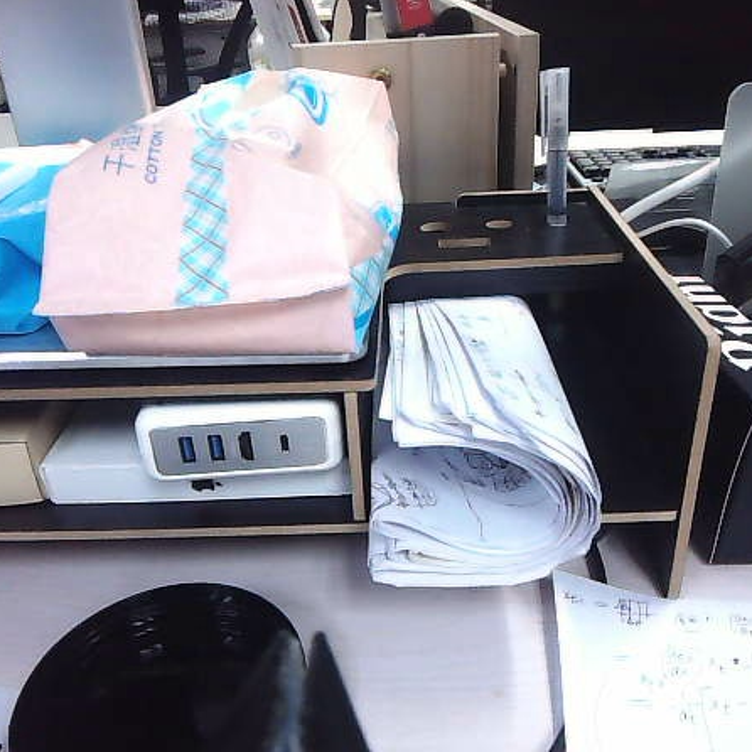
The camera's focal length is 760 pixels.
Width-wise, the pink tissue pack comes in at 0.14 metres.
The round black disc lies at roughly 0.30 metres from the camera.
